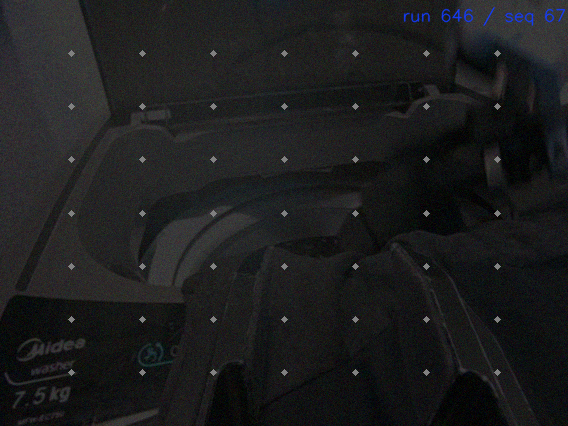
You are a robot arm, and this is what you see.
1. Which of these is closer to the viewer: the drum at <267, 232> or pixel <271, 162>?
pixel <271, 162>
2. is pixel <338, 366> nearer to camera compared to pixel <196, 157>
yes
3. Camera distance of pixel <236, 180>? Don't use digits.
four hundred eighty-three millimetres
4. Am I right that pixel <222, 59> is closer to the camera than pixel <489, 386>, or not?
no
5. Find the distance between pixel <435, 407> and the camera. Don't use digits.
seventy-three millimetres
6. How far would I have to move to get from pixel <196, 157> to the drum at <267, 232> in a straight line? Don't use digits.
one hundred sixty-six millimetres
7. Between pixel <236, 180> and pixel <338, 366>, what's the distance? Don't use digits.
three hundred sixty-four millimetres
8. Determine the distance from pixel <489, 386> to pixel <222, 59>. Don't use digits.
four hundred ten millimetres
